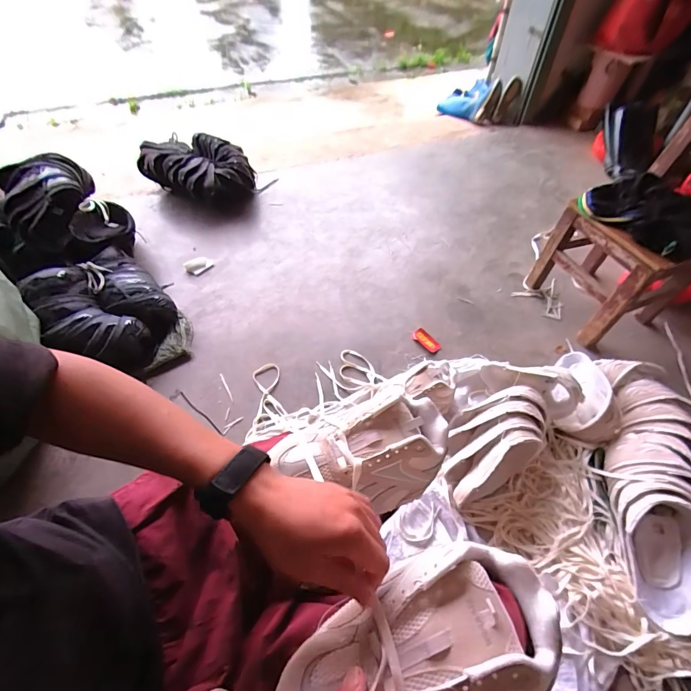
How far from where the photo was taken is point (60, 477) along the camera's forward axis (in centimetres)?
84.8

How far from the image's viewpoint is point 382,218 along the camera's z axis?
141.4 centimetres

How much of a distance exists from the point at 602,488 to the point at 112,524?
3.143ft

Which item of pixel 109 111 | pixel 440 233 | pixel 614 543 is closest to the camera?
pixel 614 543

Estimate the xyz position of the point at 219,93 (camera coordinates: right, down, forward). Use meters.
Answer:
(-0.612, -1.227, 1.792)

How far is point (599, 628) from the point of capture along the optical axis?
2.293 feet

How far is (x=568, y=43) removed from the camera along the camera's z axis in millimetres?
1630

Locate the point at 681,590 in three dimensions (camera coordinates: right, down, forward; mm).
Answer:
(645, 470, 707)

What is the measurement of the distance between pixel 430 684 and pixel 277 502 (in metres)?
0.179

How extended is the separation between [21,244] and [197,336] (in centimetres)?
52.8

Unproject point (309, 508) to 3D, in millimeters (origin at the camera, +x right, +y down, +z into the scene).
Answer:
(-31, 137, 309)

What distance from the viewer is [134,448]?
1.059ft

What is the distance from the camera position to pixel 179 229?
1.343 m

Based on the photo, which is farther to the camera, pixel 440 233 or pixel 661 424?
pixel 440 233

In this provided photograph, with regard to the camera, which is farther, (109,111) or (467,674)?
(109,111)

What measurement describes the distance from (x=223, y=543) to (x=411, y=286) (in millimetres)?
1022

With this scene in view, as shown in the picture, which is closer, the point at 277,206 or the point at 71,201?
the point at 71,201

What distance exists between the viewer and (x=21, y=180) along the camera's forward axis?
986 millimetres

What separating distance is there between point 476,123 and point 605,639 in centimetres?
207.2

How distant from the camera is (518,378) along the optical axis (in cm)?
97.3

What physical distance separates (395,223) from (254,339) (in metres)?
0.707

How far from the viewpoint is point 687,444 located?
81.2 centimetres

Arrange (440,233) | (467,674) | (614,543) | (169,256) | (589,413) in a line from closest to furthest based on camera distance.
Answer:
(467,674) < (614,543) < (589,413) < (169,256) < (440,233)
